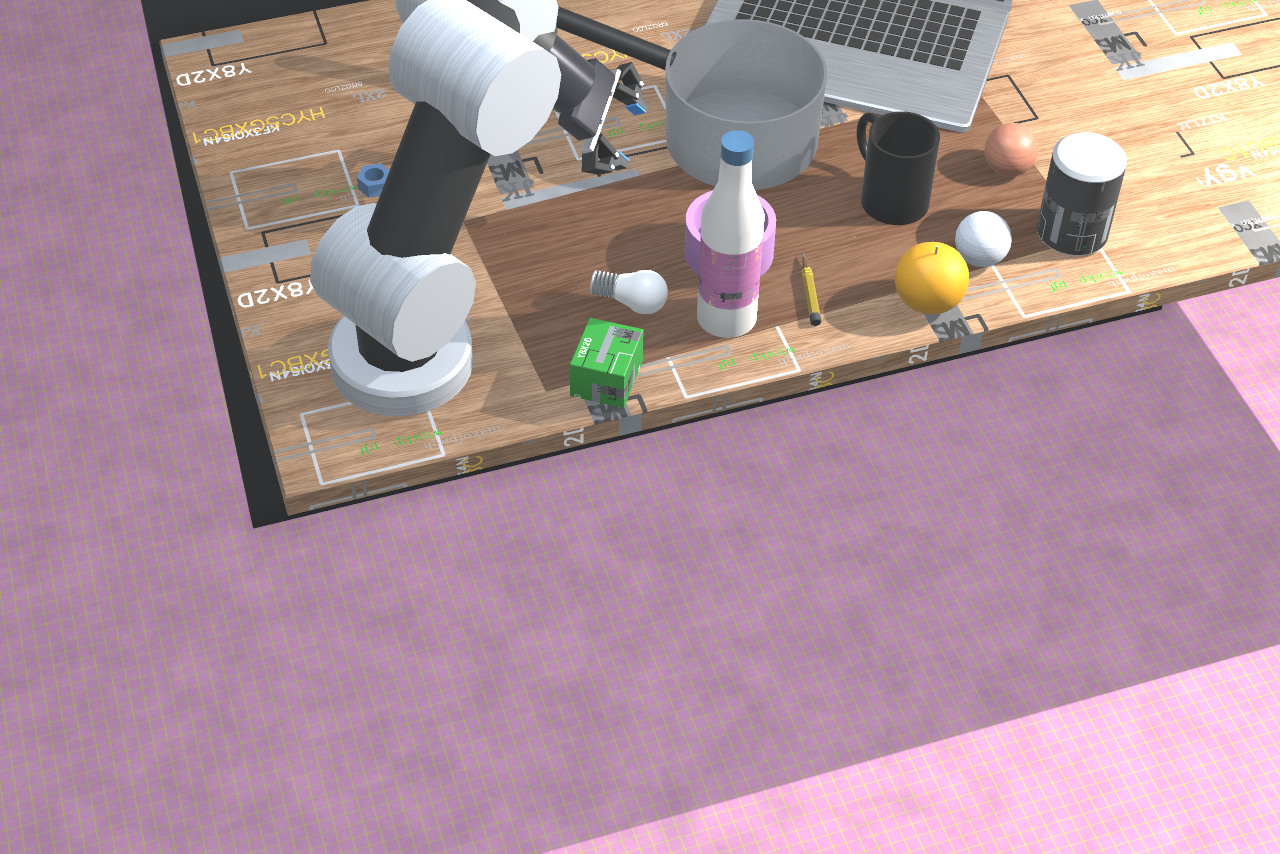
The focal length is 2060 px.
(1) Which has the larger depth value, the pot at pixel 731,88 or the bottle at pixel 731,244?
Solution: The pot.
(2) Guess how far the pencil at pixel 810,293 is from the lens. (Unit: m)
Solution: 2.07 m.
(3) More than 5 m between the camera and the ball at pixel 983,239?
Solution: Nope.
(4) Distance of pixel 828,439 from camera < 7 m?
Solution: Yep.
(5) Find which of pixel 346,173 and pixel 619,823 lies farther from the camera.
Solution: Pixel 619,823.
